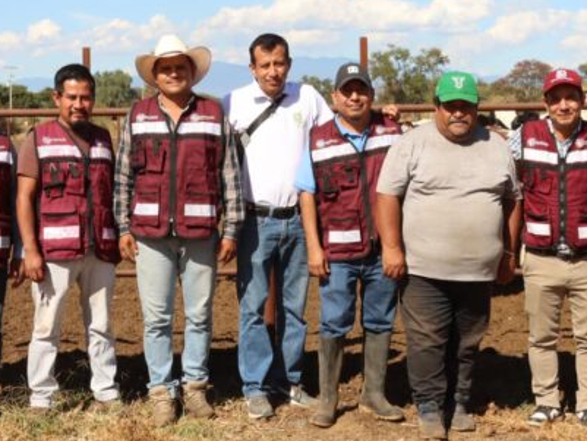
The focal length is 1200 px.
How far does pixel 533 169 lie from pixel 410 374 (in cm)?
114

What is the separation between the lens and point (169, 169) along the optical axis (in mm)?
5649

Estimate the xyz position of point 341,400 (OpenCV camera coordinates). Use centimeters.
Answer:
(25, 94, 633)

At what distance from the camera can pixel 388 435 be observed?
18.9ft

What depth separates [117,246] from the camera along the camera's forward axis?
19.2 ft

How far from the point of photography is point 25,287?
1019cm

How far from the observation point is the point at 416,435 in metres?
5.75

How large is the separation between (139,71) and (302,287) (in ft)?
4.45

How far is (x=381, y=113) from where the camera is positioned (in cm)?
602

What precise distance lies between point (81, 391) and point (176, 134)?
1.54 m

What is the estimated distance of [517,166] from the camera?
19.2 ft

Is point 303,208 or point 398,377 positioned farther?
point 398,377

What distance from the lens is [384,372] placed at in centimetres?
596

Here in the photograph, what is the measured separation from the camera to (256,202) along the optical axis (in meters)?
5.83

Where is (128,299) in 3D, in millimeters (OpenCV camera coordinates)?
(-1297, 619, 9421)

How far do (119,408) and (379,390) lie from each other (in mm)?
1282

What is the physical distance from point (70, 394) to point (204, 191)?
1.35 metres

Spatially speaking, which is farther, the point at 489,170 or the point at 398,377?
the point at 398,377

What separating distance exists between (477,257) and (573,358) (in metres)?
1.95

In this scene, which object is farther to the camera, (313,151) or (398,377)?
(398,377)

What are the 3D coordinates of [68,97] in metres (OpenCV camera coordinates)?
(-1.06, -0.58, 5.61)
